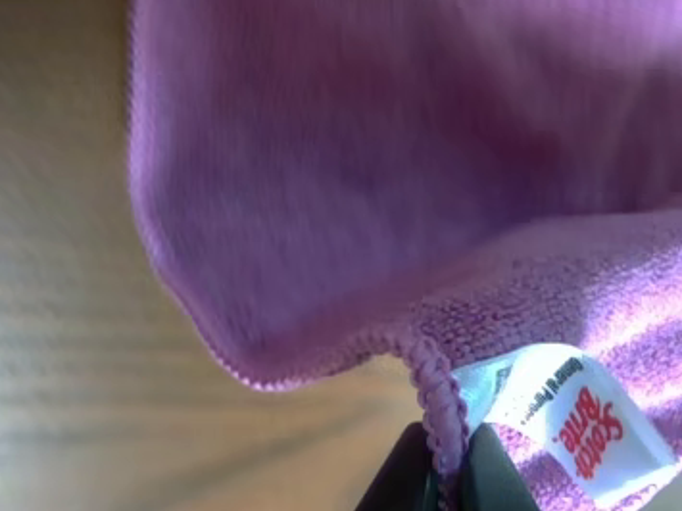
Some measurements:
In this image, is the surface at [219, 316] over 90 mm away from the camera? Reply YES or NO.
YES
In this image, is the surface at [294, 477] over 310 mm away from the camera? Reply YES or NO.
NO
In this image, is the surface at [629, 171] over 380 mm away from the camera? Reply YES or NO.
NO
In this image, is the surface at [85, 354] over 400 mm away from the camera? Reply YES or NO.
NO
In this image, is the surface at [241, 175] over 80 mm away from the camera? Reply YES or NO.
YES
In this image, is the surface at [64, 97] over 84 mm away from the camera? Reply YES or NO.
YES
